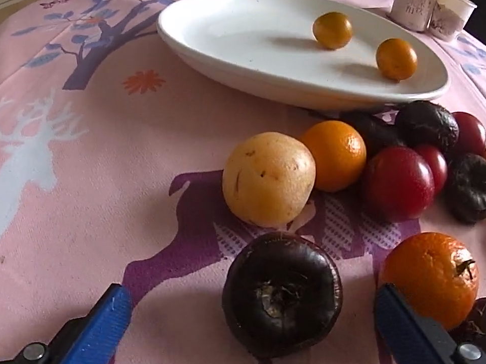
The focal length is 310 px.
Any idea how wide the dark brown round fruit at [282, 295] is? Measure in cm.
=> 4.1 cm
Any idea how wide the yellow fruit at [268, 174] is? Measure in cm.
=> 3.8 cm
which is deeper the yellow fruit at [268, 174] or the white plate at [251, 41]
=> the white plate
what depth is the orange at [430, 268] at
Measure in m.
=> 0.100 m
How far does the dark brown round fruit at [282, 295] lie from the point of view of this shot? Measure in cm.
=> 10.1 cm
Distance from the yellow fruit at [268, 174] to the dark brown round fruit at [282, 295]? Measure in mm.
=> 48 mm
